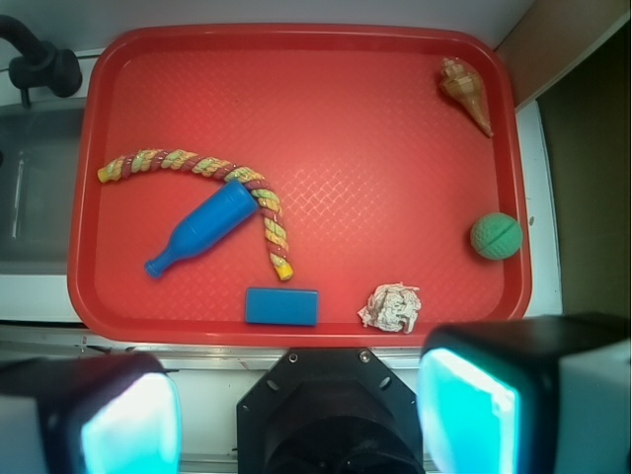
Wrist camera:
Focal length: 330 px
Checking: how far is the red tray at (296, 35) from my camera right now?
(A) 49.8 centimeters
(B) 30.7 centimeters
B
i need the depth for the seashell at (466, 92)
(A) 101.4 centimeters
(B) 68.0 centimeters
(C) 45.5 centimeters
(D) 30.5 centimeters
D
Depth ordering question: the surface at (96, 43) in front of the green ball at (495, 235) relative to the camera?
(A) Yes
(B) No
B
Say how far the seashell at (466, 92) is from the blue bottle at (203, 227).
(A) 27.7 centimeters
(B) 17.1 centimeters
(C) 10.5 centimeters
A
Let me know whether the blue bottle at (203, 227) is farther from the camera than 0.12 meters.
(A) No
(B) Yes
B
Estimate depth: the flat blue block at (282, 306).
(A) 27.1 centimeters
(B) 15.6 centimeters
A
